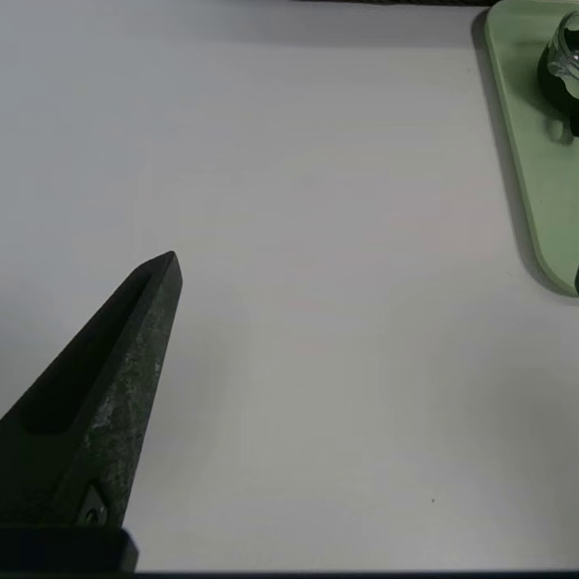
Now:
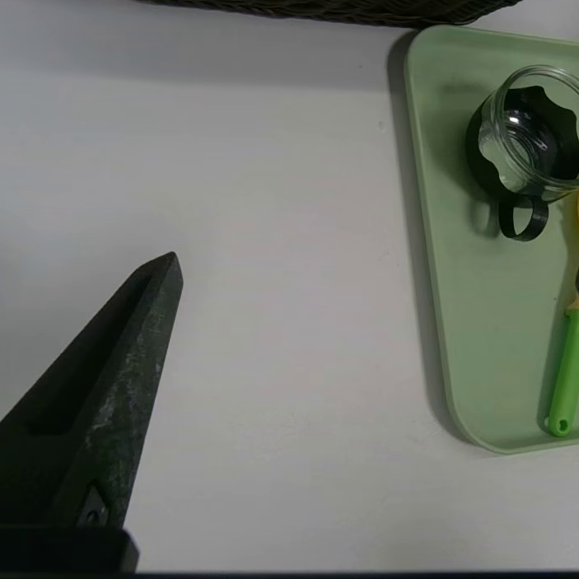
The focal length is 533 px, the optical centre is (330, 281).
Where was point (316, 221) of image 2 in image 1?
[423, 133]
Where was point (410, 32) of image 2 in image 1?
[488, 8]
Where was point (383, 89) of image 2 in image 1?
[469, 46]
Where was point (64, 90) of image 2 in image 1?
[244, 54]
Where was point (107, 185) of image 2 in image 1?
[273, 110]
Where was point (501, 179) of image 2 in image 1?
[568, 90]
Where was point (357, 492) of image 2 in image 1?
[465, 321]
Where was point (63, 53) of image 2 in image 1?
[243, 32]
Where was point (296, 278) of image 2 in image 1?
[409, 170]
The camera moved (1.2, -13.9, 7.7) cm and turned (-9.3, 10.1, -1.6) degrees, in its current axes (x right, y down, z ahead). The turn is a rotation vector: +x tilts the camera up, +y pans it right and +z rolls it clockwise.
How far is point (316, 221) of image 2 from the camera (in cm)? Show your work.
Match in image 1: (423, 133)
Lens distortion: small
With the camera's turn undone = (423, 133) rotated by (9.3, -10.1, 1.6) degrees = (336, 39)
Shift in y = 39 − 221 = -182 px
Pixels from centre = 39 − 281 = -242 px
Depth = (focal length × move down − pixels from centre × move ahead) / shift = (533 × (-13.9) − (-242) × 7.7) / (-182) = (-7408.7 − (-1863.4)) / (-182) = -5545.3 / (-182) = 30.5 cm
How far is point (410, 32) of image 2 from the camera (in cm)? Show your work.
Match in image 1: (488, 8)
Lens distortion: small
With the camera's turn undone = (488, 8) rotated by (9.3, -10.1, 1.6) degrees = (410, -95)
Shift in y = -95 − 32 = -127 px
Pixels from centre = -95 − 281 = -376 px
Depth = (focal length × move down − pixels from centre × move ahead) / shift = (533 × (-13.9) − (-376) × 7.7) / (-127) = (-7408.7 − (-2895.2)) / (-127) = -4513.5 / (-127) = 35.5 cm
